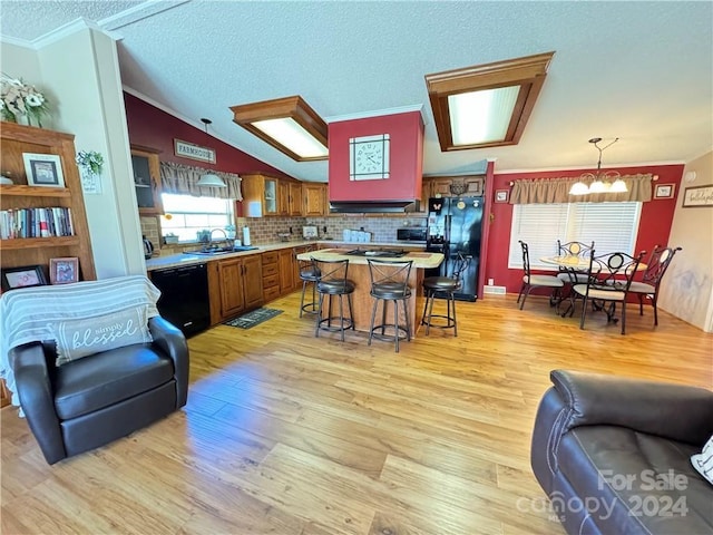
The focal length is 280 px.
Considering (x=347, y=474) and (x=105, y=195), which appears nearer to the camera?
(x=347, y=474)

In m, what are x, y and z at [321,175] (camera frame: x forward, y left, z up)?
(5.44, 0.67, 1.76)

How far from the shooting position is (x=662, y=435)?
3.93 feet

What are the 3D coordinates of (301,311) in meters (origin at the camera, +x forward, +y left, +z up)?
(3.92, 0.76, -0.61)

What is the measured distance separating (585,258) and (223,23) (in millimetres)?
5466

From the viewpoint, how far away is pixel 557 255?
4.73 meters

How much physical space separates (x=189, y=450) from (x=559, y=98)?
13.6ft

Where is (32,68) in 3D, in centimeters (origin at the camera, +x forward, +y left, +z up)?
(228, 259, 159)

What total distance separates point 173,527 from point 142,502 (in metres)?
0.26

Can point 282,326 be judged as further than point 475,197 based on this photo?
No

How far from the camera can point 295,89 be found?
2947mm

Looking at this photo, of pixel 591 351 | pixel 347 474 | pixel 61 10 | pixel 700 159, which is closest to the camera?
pixel 347 474

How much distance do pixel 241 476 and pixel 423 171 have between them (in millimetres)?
4741

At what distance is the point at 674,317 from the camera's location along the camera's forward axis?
4.06m

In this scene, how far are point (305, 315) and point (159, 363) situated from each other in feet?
7.16

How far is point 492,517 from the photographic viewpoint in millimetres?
1345

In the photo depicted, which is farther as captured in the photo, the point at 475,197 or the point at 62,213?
the point at 475,197

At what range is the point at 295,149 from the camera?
450 cm

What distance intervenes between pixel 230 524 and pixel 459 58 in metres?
3.35

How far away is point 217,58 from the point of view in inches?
101

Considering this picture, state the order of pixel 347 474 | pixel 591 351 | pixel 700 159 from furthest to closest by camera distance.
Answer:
pixel 700 159 > pixel 591 351 > pixel 347 474

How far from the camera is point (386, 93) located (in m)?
2.83

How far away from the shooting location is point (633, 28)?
1.89 metres
